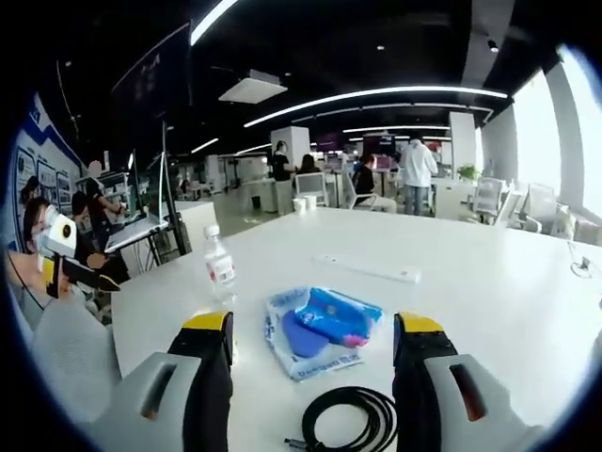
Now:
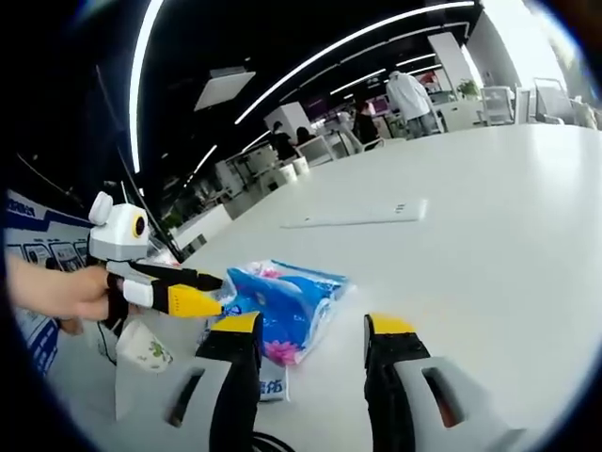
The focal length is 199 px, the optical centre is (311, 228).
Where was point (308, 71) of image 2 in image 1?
[330, 104]
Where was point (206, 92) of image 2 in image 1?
[237, 88]
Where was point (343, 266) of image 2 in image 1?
[372, 300]
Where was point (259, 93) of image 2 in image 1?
[279, 108]
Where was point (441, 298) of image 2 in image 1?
hidden
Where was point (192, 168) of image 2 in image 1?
[186, 150]
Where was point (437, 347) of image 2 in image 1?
hidden
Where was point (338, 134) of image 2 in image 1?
[335, 175]
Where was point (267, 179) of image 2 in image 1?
[249, 190]
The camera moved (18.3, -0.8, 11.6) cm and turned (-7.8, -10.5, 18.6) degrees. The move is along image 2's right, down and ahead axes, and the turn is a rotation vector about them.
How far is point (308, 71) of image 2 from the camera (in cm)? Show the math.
Match in image 1: (330, 104)
Lens distortion: too large to triangulate
Depth ≈ 382.8 cm
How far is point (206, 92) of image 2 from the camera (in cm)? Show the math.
Match in image 1: (237, 88)
Lens distortion: too large to triangulate
Depth ≈ 223.7 cm
